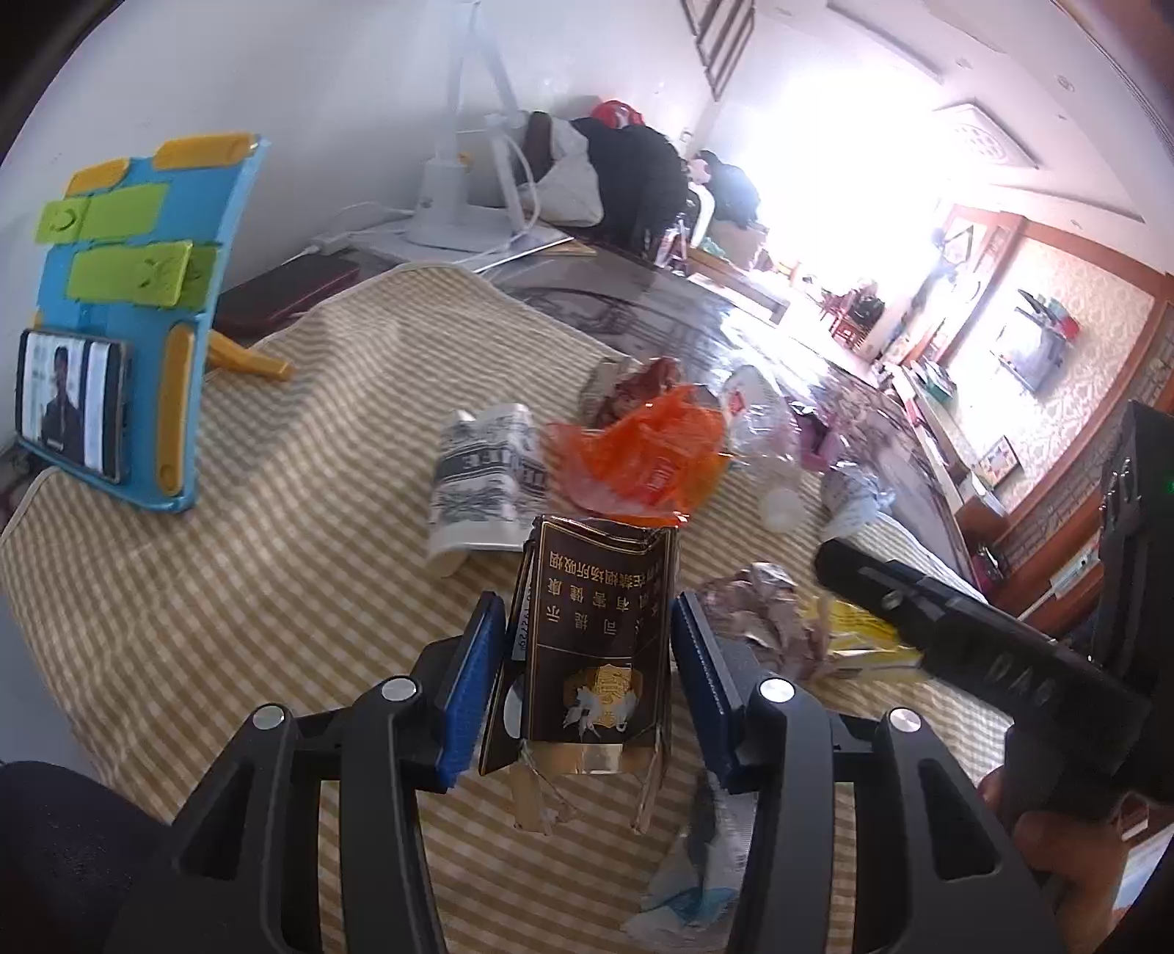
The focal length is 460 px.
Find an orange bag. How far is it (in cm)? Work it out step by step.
Pixel: (646, 472)
Opposite edges: (562, 491), (722, 442)
Apparent span = √((722 - 562)² + (491 - 442)²) = 167 px
Physical span ≈ 9.8 cm
Distance from the camera = focal length × physical span / apparent span = 460 × 9.8 / 167 = 27.0 cm
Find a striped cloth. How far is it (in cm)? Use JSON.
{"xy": [295, 591], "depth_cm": 16.5}
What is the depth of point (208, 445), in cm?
18.8
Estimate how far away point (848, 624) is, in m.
0.187
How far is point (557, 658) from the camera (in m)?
0.105
